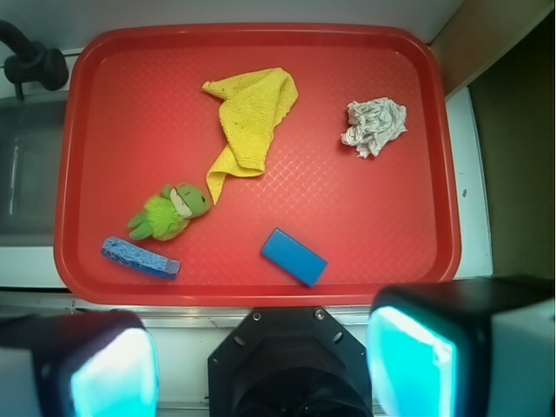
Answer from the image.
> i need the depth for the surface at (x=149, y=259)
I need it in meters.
Looks like 0.274 meters.
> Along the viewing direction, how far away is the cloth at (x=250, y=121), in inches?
The camera is 11.5 inches from the cloth at (x=250, y=121).
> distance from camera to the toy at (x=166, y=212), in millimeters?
Roughly 277 millimeters.
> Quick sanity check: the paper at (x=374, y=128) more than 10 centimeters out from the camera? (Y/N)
Y.
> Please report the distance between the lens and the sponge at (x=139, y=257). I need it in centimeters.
I'd say 27.4 centimeters.
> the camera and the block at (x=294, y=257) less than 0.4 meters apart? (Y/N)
Y.
